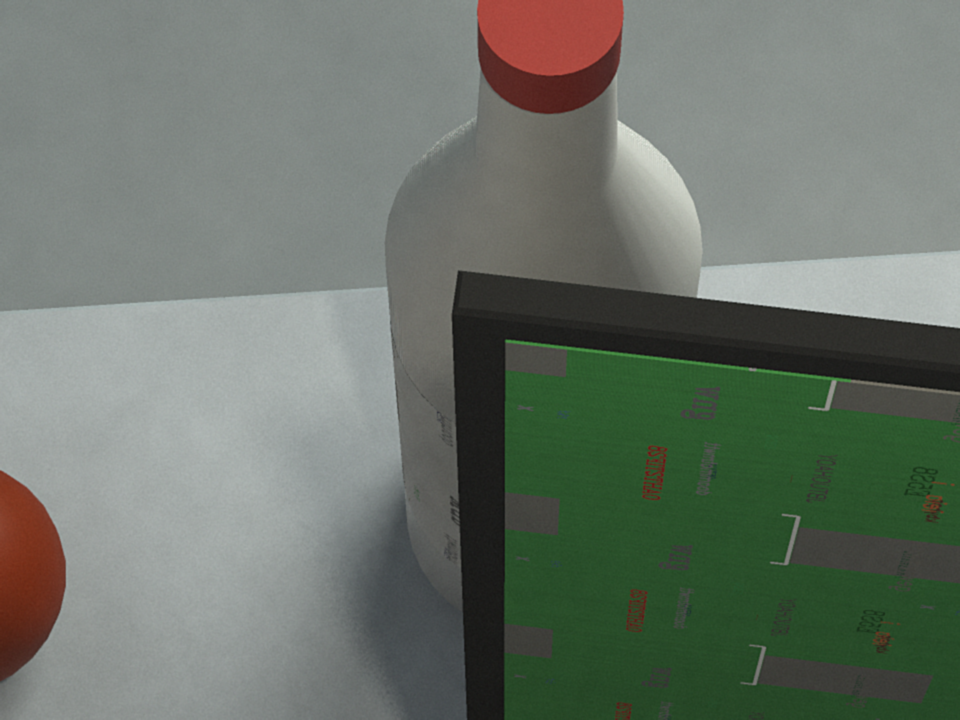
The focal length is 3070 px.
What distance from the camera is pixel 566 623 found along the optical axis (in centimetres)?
64.7

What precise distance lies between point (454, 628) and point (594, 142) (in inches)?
10.49

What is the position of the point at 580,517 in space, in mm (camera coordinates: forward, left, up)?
(586, -19, -30)

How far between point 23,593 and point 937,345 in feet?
1.32

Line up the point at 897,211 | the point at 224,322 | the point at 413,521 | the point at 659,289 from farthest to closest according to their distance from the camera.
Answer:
the point at 897,211
the point at 224,322
the point at 413,521
the point at 659,289

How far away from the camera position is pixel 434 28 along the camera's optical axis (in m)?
2.00

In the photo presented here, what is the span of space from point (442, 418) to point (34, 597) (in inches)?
5.98

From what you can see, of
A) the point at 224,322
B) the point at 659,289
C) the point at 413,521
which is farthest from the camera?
the point at 224,322

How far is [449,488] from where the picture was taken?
0.80 m

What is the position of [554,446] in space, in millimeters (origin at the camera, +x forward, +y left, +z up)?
(553, -13, -16)

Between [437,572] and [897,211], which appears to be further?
[897,211]

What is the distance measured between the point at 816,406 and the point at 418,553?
1.253ft

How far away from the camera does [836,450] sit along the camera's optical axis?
537mm

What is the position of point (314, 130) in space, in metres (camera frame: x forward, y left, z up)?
(1.976, 0.106, 0.148)

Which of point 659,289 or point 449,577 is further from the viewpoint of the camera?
point 449,577

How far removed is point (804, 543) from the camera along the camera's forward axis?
58.3cm

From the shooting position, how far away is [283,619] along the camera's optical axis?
89.4 cm

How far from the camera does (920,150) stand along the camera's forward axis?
196.8 cm

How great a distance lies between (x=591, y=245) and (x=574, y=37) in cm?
7.6

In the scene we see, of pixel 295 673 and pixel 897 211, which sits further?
pixel 897 211

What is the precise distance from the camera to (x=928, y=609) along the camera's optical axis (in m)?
0.61

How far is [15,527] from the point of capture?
845mm

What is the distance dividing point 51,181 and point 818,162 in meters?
0.49
